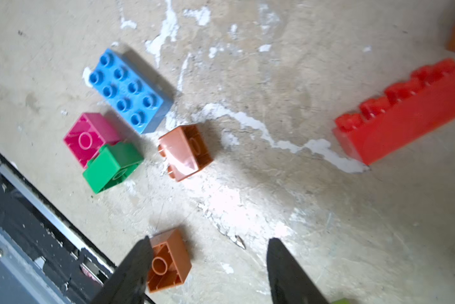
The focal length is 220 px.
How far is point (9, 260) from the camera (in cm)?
23.8
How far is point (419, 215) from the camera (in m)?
0.137
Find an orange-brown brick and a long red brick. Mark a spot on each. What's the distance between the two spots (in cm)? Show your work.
Orange-brown brick: pixel (167, 264), depth ≈ 16.4 cm
Long red brick: pixel (416, 114), depth ≈ 10.9 cm
Difference across the image ≈ 17.2 cm
Depth difference = 16.4 - 10.9 = 5.5 cm
Total distance = sqrt(difference across the image^2 + depth difference^2) = sqrt(17.2^2 + 5.5^2) = 18.1 cm
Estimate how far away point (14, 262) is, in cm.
23.6
